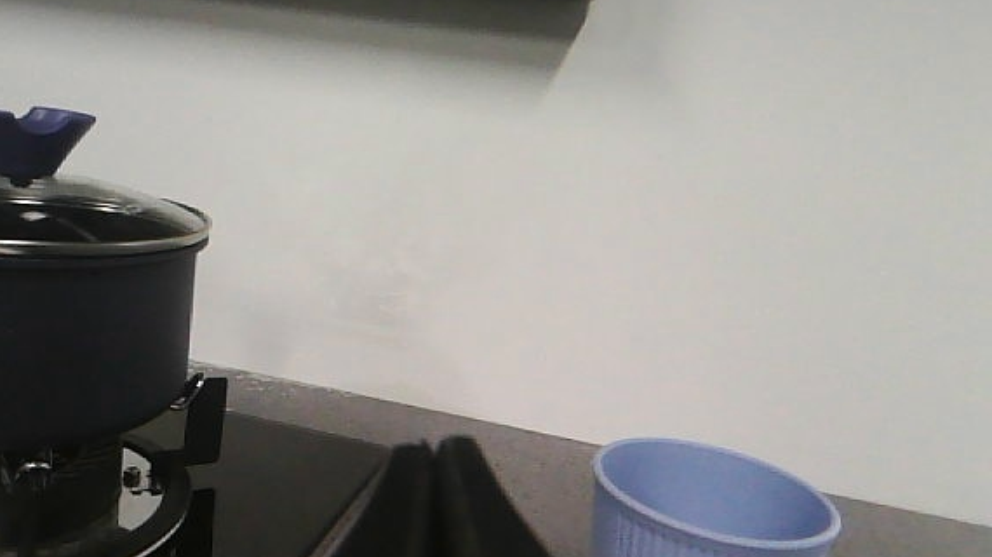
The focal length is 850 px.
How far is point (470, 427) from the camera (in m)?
0.609
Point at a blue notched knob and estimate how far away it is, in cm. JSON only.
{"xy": [23, 150], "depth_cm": 38.4}
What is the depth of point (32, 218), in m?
0.372
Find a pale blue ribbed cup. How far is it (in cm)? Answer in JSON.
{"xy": [710, 538], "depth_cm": 26.0}
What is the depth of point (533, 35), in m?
0.594
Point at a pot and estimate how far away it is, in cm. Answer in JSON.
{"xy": [35, 289], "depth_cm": 33.0}
